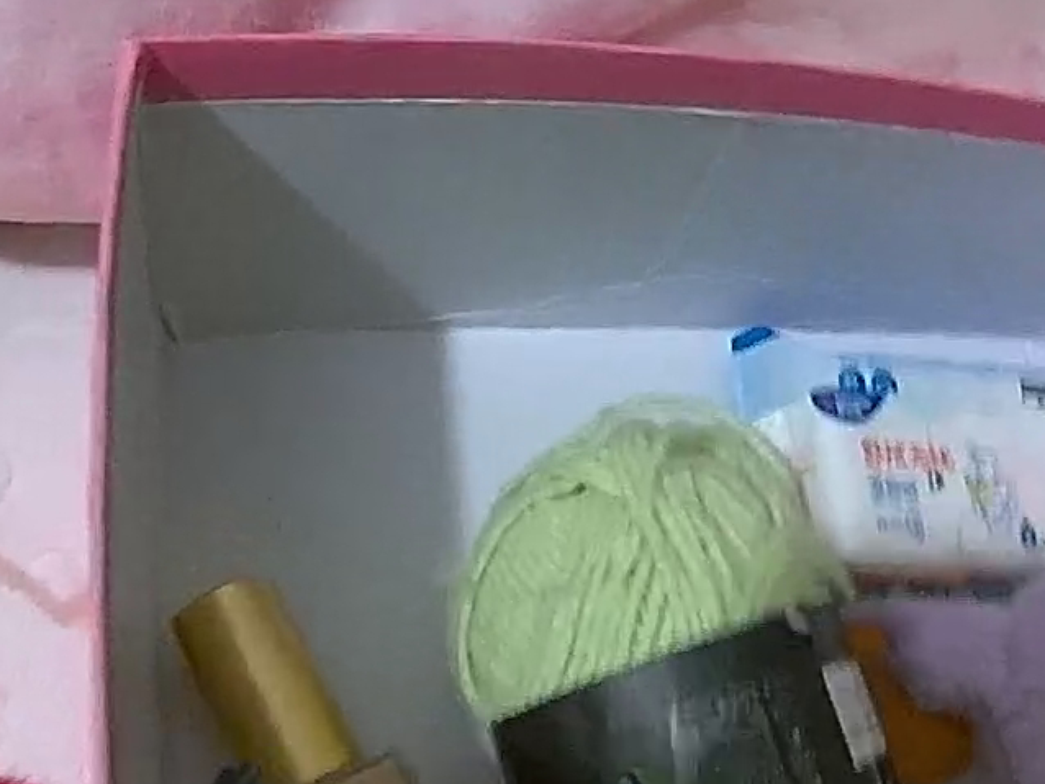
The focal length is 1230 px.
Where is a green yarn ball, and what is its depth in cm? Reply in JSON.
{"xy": [660, 526], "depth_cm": 22.1}
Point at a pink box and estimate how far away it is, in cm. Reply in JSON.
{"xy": [379, 267], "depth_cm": 27.6}
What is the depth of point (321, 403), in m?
0.295
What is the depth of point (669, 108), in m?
0.230
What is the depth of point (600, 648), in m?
0.219
